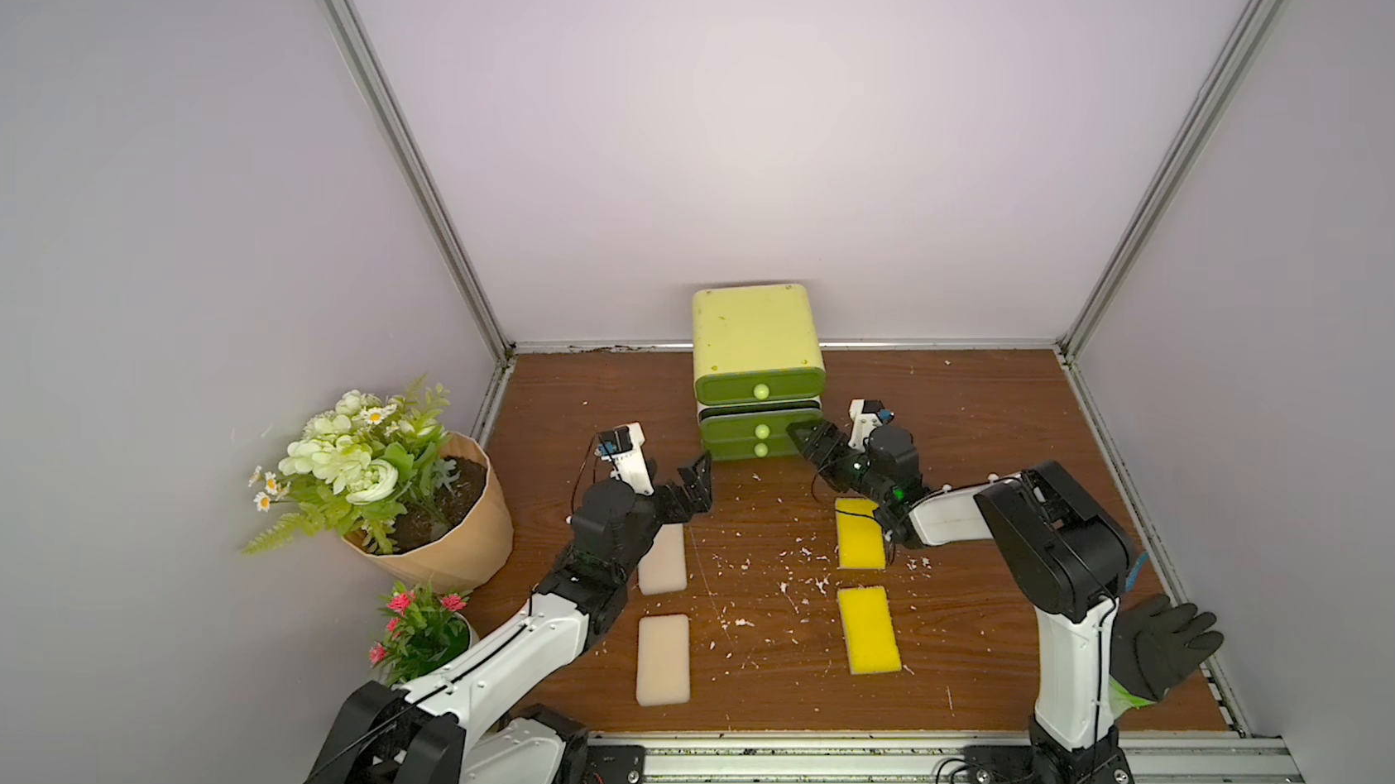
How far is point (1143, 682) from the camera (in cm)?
81.3
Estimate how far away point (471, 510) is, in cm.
79.9
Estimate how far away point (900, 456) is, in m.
0.78
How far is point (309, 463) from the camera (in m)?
0.67
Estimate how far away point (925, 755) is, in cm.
78.2
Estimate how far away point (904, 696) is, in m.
0.82
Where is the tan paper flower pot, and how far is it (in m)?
(475, 551), 0.792 m
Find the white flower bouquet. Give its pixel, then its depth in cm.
(355, 466), 66.9 cm
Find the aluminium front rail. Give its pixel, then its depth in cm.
(693, 781), 76.3 cm
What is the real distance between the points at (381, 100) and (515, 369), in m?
0.52
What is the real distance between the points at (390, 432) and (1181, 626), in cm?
109.3
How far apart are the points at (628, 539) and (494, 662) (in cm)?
18.8
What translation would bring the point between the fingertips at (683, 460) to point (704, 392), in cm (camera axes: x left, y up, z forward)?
-2.5, 9.6, 7.0
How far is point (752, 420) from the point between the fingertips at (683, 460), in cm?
15.6
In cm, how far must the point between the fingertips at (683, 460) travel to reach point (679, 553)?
18.0
